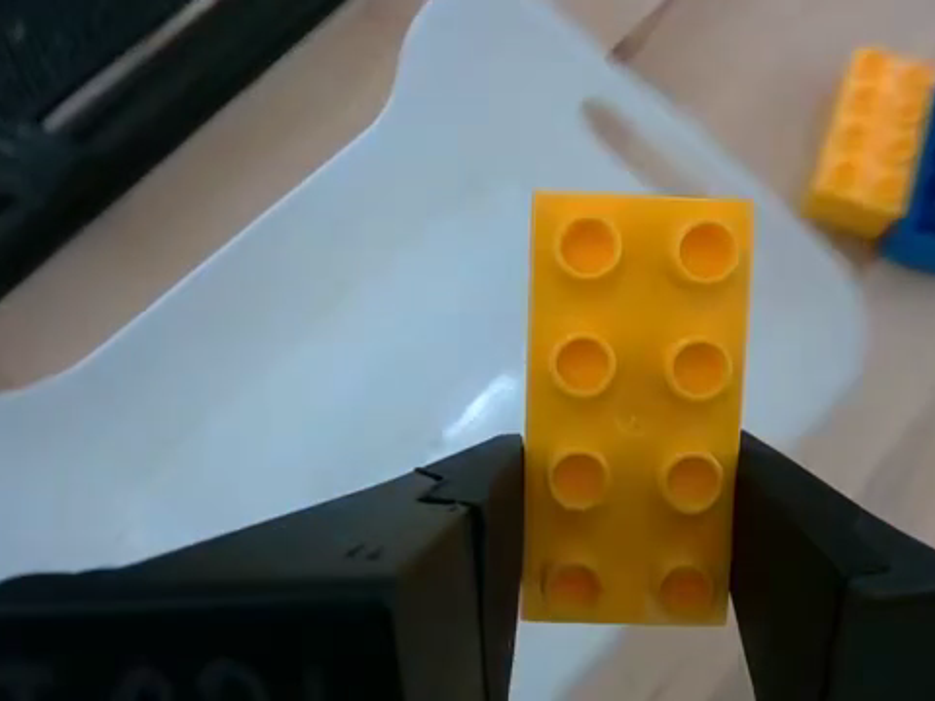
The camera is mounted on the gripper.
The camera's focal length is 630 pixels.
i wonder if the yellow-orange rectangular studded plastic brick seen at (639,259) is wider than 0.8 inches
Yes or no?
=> yes
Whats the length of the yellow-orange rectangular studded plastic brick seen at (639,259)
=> 2.5 inches
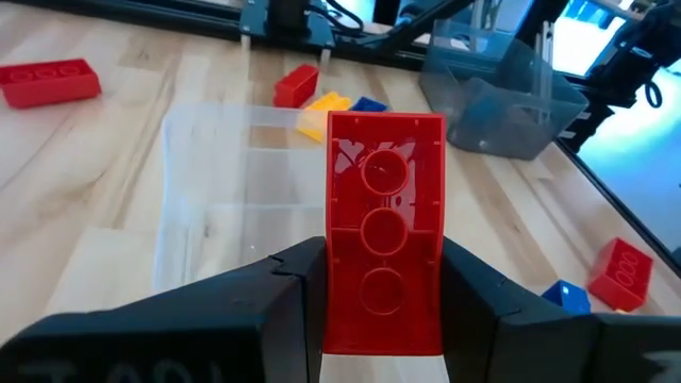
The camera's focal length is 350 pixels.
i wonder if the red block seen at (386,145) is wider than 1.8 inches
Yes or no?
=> no
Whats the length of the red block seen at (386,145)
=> 2.6 inches
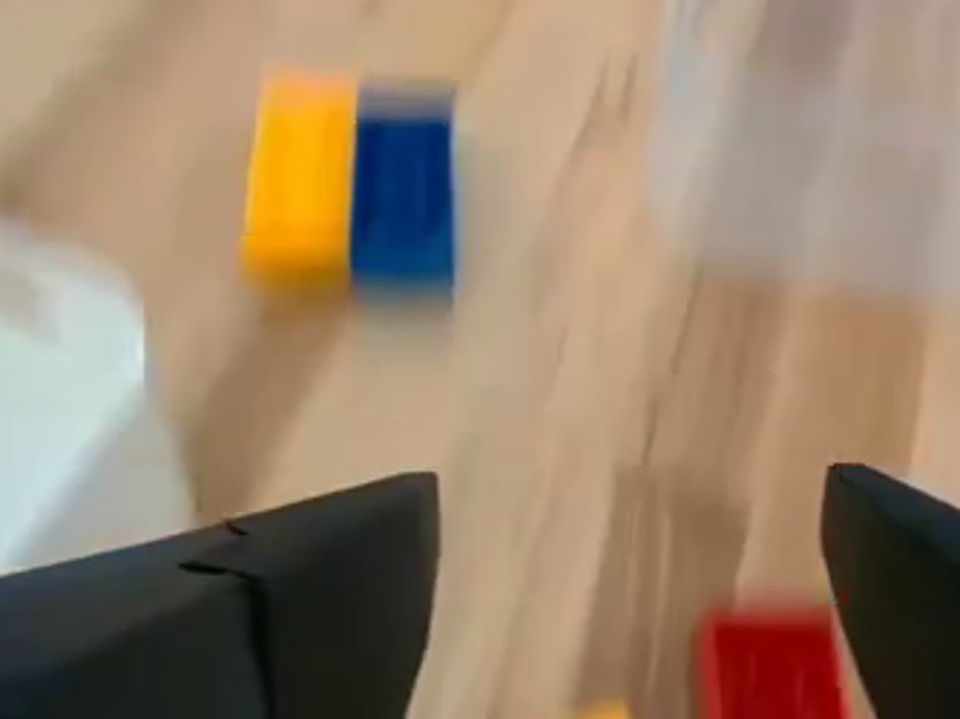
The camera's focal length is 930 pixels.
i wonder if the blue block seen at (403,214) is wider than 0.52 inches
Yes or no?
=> yes
